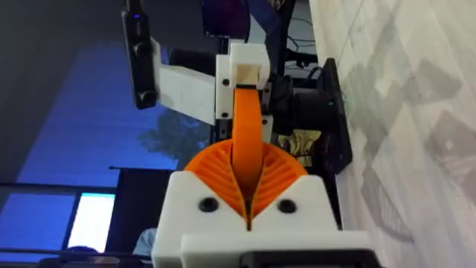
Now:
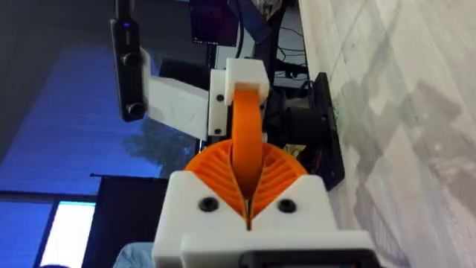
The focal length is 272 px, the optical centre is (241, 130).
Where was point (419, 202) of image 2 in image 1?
[422, 178]
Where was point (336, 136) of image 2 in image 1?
[344, 120]
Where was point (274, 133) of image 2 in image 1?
[281, 118]
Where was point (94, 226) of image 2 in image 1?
[114, 216]
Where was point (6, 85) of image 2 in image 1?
[28, 84]
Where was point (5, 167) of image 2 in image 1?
[30, 162]
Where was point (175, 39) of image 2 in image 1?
[187, 33]
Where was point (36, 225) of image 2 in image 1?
[61, 216]
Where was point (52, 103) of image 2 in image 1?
[71, 100]
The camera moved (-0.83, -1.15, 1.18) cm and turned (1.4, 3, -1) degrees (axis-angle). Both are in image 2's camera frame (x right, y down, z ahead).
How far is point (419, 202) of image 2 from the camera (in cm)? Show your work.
In image 1: (422, 178)
Lens distortion: small
Without the rotation = (422, 178) rotated by (-1.4, -3, 1) degrees = (402, 186)
Disparity in x = 402 − 419 = -17 px
Pixels from centre = 402 − 241 = 161 px
Depth = (focal length × move right − pixels from centre × move ahead) ÷ disparity = (272 × (-0.83) − 161 × 1.18) ÷ (-17) = (-225.76 − 189.98) ÷ (-17) = -415.74 ÷ (-17) = 24.5 cm
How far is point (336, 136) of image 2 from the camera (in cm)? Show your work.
In image 1: (344, 120)
Lens distortion: small
Without the rotation = (344, 120) rotated by (-1.4, -3, 1) degrees = (328, 128)
Disparity in x = 328 − 336 = -8 px, too small to triangulate
Estimated depth ≈ 41.5 cm
